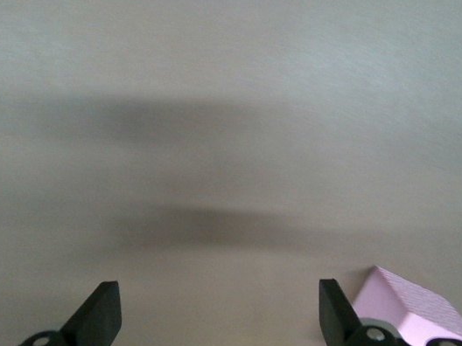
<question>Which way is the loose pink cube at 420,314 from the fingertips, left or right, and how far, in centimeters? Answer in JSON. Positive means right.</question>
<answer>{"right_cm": 12.1}</answer>
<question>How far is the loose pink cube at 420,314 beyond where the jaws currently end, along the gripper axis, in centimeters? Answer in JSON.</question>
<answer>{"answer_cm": 3.7}</answer>
